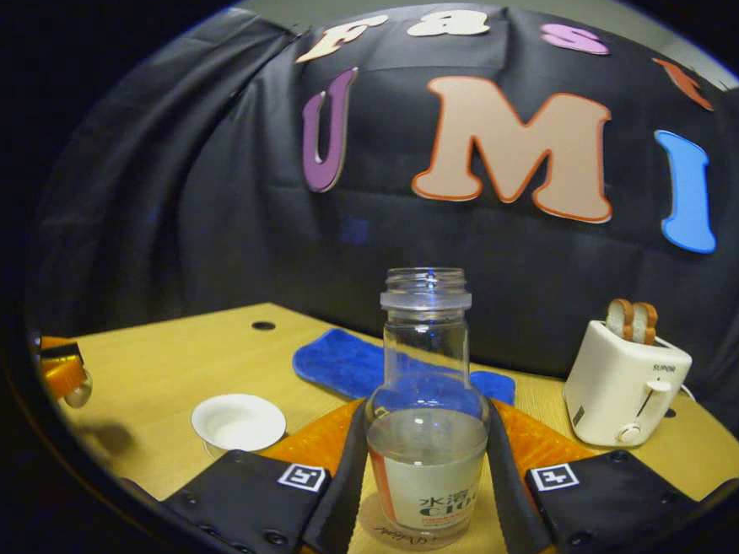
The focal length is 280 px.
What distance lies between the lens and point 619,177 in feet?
0.969

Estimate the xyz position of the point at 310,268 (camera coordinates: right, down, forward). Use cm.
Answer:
(-14.3, -2.3, 64.5)

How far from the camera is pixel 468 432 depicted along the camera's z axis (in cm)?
9.1

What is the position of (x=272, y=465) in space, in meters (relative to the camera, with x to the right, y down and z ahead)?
(-0.040, 0.072, 0.068)

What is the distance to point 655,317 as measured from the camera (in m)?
0.207

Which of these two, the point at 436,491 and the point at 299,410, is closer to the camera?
the point at 436,491

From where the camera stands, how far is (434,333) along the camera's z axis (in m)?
0.099

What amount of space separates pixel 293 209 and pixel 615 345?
2.308 ft

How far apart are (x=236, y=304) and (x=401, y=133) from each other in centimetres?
64.5

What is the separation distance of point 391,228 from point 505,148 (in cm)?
28.4

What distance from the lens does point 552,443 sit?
0.228 feet

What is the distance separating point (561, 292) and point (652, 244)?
22.1 cm

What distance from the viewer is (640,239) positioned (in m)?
0.291

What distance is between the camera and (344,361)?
1.331ft

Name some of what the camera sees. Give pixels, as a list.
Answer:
- water bottle (425, 416)

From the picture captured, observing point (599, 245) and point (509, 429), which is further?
point (599, 245)

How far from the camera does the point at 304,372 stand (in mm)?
387

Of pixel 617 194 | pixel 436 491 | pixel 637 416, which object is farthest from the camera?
pixel 617 194
